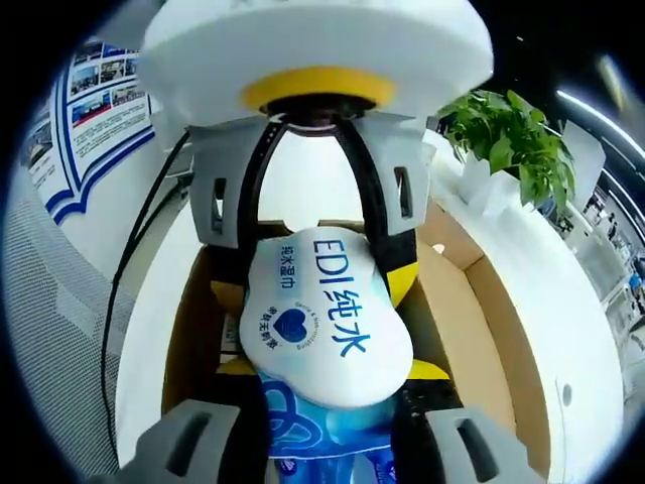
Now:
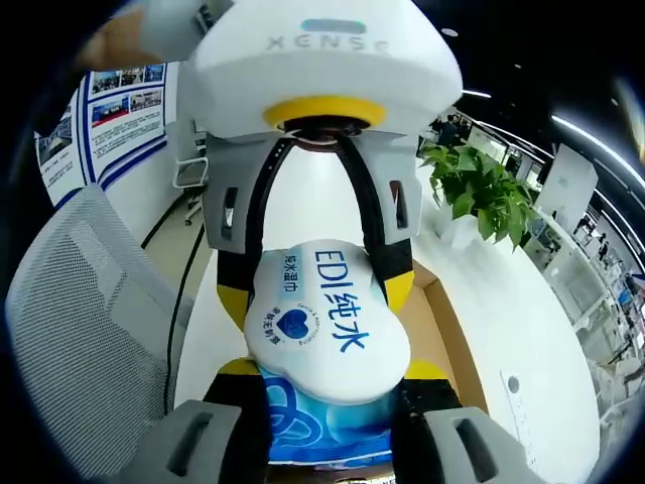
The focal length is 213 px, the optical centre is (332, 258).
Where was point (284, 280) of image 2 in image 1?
moved
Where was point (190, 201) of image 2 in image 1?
[183, 191]
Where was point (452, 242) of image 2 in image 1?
[483, 209]
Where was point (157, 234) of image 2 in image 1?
[151, 228]
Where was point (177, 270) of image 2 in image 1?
hidden
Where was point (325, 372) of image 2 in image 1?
moved
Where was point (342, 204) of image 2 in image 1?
[340, 165]
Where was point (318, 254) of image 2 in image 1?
moved
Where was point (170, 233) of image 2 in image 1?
[164, 226]
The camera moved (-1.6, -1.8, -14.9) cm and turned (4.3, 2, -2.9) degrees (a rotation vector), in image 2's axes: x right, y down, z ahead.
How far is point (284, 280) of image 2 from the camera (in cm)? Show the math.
Same point in image 1: it moved, so can't triangulate
Depth ≈ 10.5 cm
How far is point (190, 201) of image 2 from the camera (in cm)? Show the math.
Same point in image 1: (183, 191)
Lens distortion: too large to triangulate
Depth ≈ 175.3 cm
